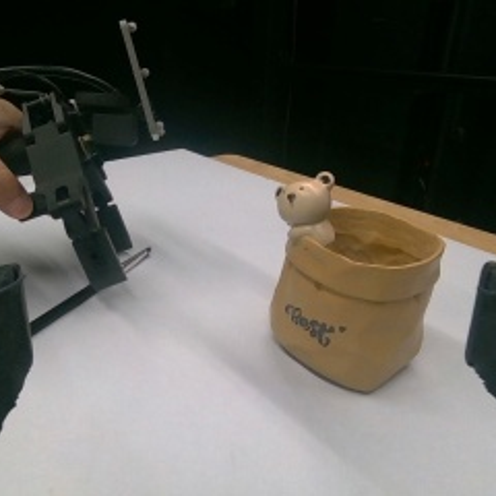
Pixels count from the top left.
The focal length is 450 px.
**Question:** Depth to the pot, please. (Unit: cm) Tell me briefly.
**Answer:** It's roughly 21.9cm from the lens.

**Question:** Teleop here, how wide is the pot so I can set the jaws? (Unit: cm) Tell me briefly.
**Answer:** Approximately 7.4cm.

